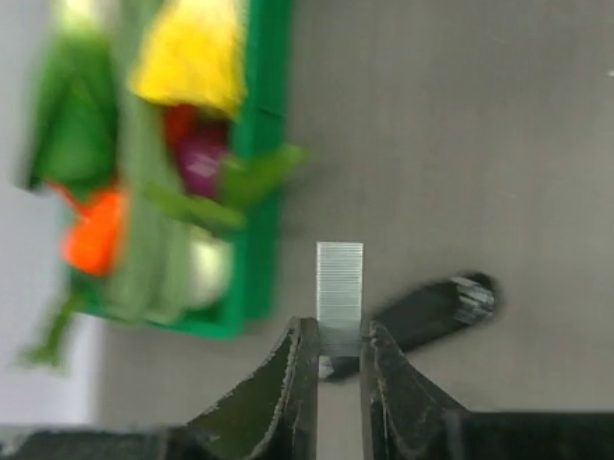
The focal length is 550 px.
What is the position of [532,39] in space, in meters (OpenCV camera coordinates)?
(0.149, -0.126, 0.359)

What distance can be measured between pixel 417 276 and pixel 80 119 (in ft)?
0.938

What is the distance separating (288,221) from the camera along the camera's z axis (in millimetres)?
477

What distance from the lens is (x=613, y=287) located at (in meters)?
0.314

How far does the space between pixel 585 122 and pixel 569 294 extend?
10.8cm

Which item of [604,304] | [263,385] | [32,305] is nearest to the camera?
[263,385]

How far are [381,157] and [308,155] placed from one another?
7.2 cm

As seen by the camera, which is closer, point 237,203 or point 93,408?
point 237,203

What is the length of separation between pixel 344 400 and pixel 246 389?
1.151 feet

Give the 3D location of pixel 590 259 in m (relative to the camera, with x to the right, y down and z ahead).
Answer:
(0.174, 0.018, 0.324)

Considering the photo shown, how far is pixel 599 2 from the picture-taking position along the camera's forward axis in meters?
0.335

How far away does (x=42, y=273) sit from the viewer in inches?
23.87

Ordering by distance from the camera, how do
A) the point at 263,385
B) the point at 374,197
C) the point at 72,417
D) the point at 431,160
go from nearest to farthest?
the point at 263,385
the point at 431,160
the point at 374,197
the point at 72,417

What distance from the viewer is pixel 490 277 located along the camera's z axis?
1.186 ft

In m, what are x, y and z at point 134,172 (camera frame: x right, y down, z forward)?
(-0.125, -0.041, 0.416)

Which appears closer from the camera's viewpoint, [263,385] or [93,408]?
[263,385]

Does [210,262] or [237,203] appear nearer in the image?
[237,203]

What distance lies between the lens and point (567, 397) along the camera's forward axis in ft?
1.064

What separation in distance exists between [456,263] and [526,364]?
0.082 m

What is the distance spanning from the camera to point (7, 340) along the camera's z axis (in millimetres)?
581

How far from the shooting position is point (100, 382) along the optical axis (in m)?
0.633

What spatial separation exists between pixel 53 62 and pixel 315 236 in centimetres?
25.0

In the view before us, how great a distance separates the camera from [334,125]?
1.492 ft
